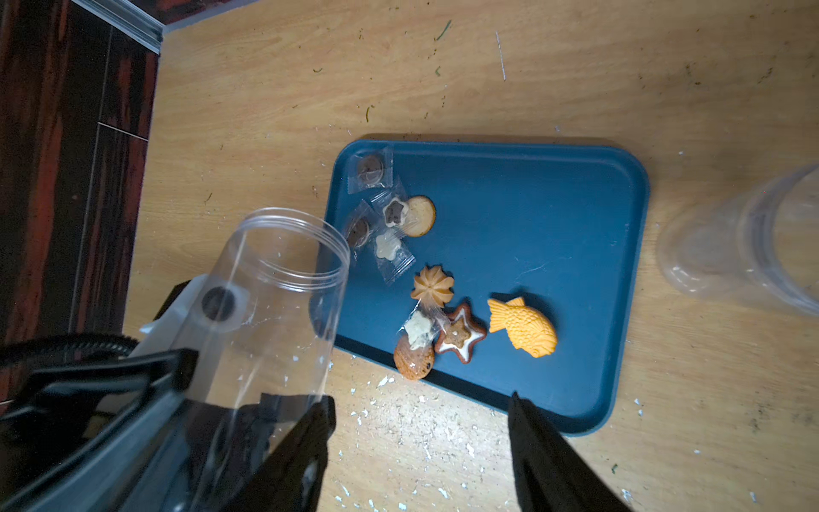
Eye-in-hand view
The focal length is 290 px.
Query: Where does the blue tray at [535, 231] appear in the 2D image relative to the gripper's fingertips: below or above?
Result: above
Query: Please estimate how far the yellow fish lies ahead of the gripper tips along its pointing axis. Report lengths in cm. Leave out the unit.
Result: 12.4
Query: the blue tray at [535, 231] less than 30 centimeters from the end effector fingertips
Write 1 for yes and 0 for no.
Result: 1
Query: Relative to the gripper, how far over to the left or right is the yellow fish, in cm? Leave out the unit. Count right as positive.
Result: +9.4
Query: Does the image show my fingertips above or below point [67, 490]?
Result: above
